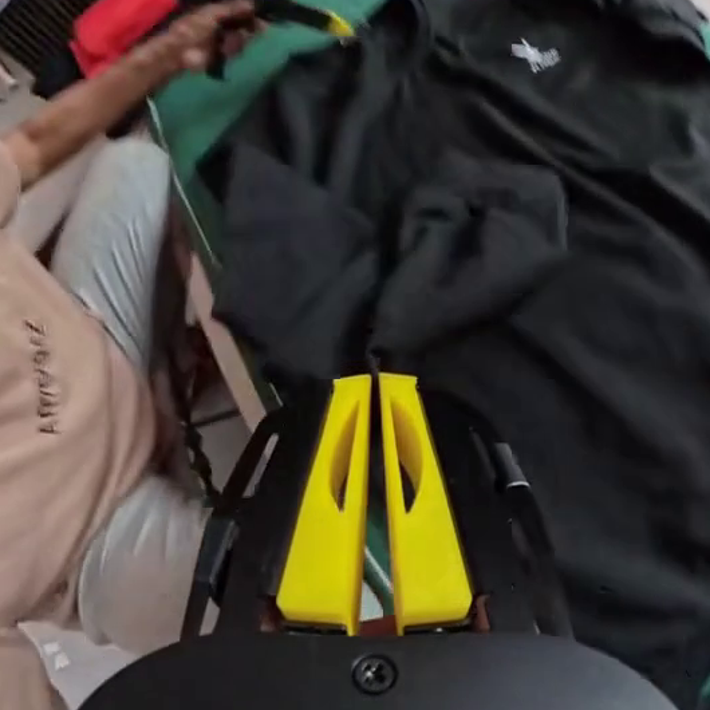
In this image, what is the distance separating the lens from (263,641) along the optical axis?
0.045m

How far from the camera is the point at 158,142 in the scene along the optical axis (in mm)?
451

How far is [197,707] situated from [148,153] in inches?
22.35

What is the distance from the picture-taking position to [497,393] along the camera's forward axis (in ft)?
0.736

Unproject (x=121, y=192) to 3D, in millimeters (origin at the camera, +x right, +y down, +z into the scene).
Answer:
(-299, -210, 412)

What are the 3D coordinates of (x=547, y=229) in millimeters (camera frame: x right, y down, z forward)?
(136, -93, 242)

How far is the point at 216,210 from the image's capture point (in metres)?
0.346

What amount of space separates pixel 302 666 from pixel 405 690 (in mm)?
15

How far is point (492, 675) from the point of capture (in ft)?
0.123

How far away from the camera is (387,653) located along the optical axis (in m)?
0.043

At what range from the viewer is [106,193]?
41.2cm

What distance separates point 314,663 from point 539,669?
0.032 meters

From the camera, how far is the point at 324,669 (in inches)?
1.62

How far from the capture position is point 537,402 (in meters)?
0.217

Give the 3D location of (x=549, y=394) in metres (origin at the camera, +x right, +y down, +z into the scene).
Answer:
(0.122, 0.023, 0.215)
